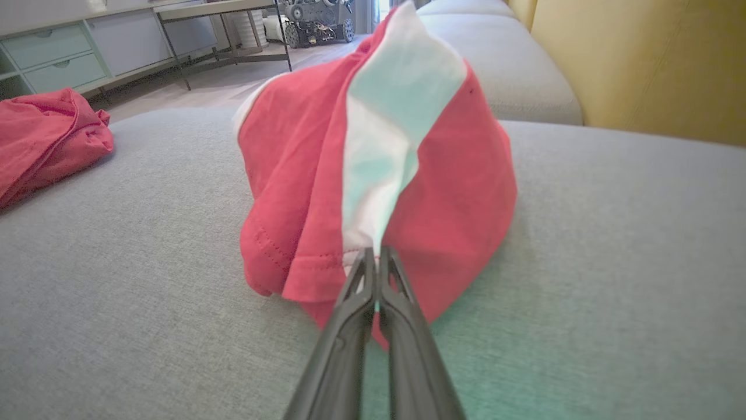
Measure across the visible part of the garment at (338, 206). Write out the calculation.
True size: about 13.1 cm
Opposite edges: (244, 260), (495, 119)
Size in the image = sqrt((495 - 244)^2 + (260 - 119)^2) = 288 px
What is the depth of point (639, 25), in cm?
37.7
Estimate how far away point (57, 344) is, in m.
0.150
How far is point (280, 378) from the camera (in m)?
0.128
